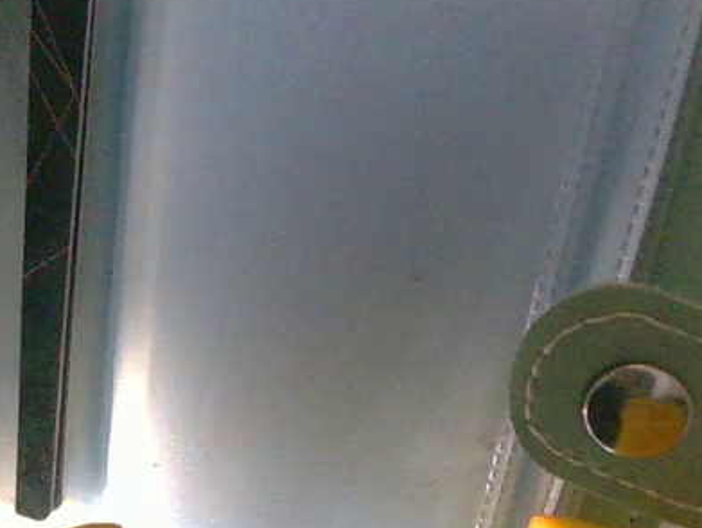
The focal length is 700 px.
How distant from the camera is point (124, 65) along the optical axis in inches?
3.78

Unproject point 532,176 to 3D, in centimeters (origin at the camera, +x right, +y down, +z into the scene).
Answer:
(2.3, -1.1, 9.1)

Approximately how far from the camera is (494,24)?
88 mm

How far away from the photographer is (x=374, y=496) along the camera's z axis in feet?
0.345

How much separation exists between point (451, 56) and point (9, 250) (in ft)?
0.224

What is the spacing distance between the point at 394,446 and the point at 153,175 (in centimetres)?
5.2

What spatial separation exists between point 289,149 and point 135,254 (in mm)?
27

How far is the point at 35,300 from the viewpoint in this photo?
0.102 metres

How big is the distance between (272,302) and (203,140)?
24mm

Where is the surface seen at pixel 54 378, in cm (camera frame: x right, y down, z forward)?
(-4.5, 1.7, 10.4)

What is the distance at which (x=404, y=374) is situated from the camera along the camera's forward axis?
3.93 inches

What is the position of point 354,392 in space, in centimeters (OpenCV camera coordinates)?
(0.0, 1.9, 10.1)

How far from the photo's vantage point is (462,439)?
0.331 feet

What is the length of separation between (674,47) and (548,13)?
15 millimetres

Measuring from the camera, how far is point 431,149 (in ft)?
0.303

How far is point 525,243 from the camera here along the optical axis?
9.3 centimetres

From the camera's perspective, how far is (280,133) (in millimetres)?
94
